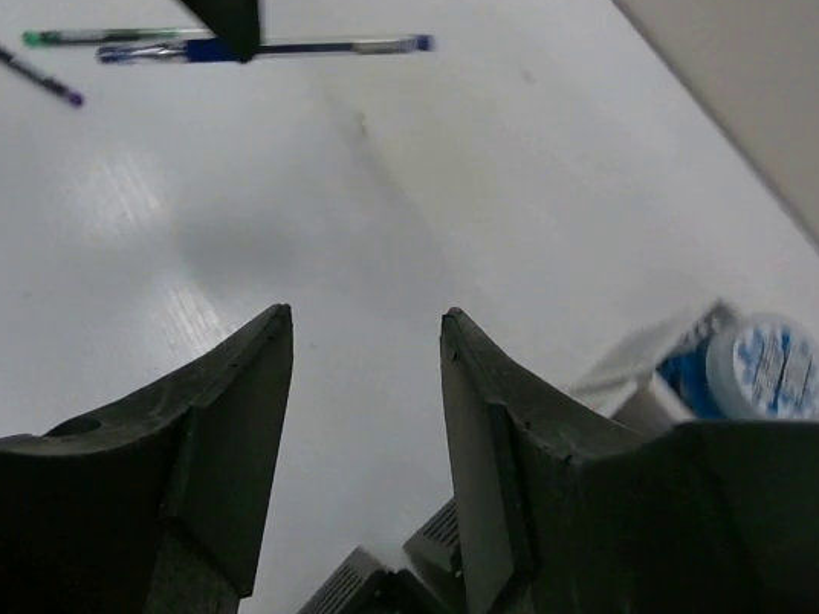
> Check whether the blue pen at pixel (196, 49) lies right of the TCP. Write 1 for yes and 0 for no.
0
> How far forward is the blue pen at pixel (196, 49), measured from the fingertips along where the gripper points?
Approx. 15.7 centimeters
